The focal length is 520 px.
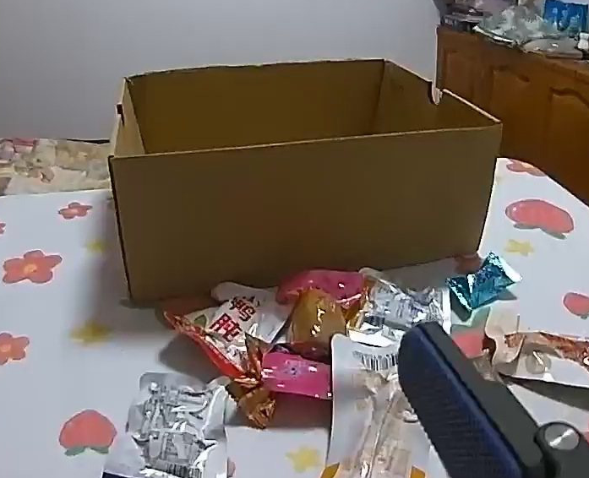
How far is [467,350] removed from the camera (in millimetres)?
351

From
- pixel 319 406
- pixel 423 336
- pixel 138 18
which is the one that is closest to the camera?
pixel 423 336

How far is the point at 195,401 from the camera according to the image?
0.934 ft

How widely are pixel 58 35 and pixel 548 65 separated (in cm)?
194.5

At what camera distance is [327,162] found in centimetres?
36.0

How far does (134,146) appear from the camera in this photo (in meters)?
0.464

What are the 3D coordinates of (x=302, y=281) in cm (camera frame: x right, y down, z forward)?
(0.6, 3.0, 36.6)

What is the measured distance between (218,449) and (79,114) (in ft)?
7.023

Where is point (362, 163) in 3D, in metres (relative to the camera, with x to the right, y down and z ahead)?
(0.049, -0.053, 0.369)

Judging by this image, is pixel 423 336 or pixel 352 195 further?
pixel 352 195

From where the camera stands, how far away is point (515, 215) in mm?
518

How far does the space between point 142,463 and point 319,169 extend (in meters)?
0.223

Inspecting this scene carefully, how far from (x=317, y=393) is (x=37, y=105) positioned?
7.123 ft

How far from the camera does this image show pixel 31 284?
396 millimetres

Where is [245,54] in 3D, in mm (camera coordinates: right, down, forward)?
(-199, -802, 2159)

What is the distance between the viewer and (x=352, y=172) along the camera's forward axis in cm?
37.1

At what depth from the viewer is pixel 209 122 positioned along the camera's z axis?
560mm

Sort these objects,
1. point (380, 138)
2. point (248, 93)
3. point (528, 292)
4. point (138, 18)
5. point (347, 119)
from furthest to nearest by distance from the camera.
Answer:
point (138, 18) > point (347, 119) > point (248, 93) > point (528, 292) > point (380, 138)

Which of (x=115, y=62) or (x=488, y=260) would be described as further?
(x=115, y=62)

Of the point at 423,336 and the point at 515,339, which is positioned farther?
the point at 515,339

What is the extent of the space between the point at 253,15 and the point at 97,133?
87.1 centimetres

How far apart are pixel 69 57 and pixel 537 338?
2.144 metres

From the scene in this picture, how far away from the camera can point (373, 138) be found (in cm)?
36.0
